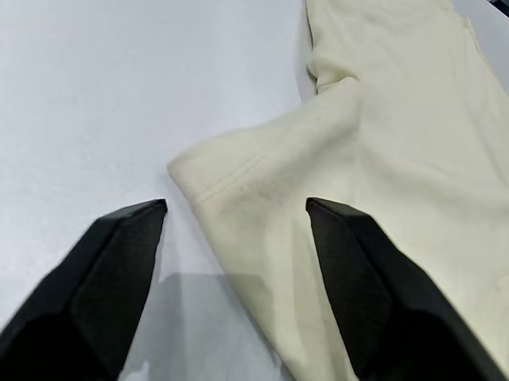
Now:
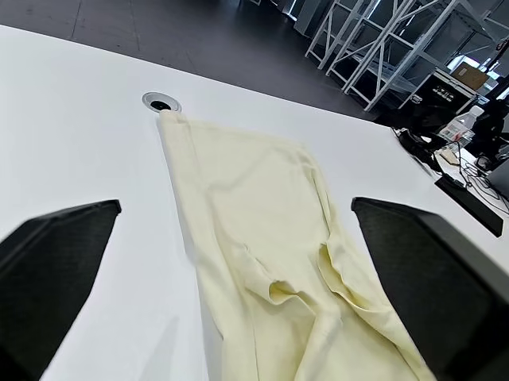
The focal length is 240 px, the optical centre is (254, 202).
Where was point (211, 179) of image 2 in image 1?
[372, 26]
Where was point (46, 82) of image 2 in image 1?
out of view
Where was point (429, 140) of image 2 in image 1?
out of view
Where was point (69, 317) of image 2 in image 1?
on the gripper
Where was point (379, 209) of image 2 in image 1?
on the gripper
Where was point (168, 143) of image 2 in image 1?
out of view
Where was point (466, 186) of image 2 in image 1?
out of view
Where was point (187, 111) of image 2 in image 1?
out of view
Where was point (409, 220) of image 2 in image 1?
on the gripper
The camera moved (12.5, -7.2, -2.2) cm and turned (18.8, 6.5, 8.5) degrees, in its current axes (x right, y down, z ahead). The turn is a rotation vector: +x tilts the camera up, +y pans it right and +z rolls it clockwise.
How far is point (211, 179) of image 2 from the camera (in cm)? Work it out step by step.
In image 1: (372, 26)
Lens distortion: small
Without the rotation = (372, 26) rotated by (-18.8, -6.5, -8.5) degrees = (308, 120)
Parallax in x = 308 − 211 = 97 px
Pixels from centre = 308 − 254 = 54 px
Depth = (focal length × move right − pixels from centre × move ahead) / parallax = (240 × 12.5 − 54 × (-2.2)) / 97 = (3000 − (-118.8)) / 97 = 3118.8 / 97 = 32.2 cm
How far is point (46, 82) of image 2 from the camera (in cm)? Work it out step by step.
In image 1: out of view, so can't triangulate
Depth by eye ≈ 30.4 cm
